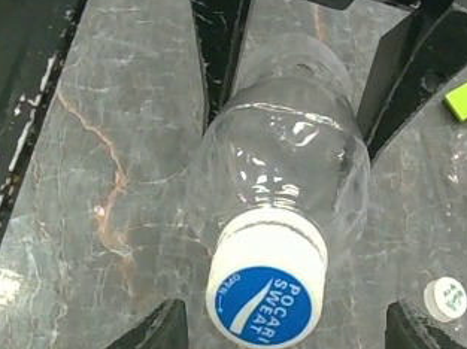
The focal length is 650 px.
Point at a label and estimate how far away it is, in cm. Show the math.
Position in the image: (261, 306)
Endpoints: (214, 306), (311, 306)
Span in pixels = 311 − 214 = 97 px
Real span ≈ 2.4 cm
Depth = focal length × real span ÷ span in pixels = 650 × 2.4 ÷ 97 = 16.1 cm
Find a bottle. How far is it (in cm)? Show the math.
Position in the image: (279, 170)
Endpoints: (191, 185), (365, 197)
Span in pixels = √((365 − 191)² + (197 − 185)²) = 174 px
Real span ≈ 5.6 cm
Depth = focal length × real span ÷ span in pixels = 650 × 5.6 ÷ 174 = 20.9 cm
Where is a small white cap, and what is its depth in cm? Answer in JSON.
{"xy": [442, 294], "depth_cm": 44.5}
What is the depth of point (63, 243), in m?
0.34
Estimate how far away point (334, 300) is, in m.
0.41
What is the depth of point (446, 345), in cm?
10.8
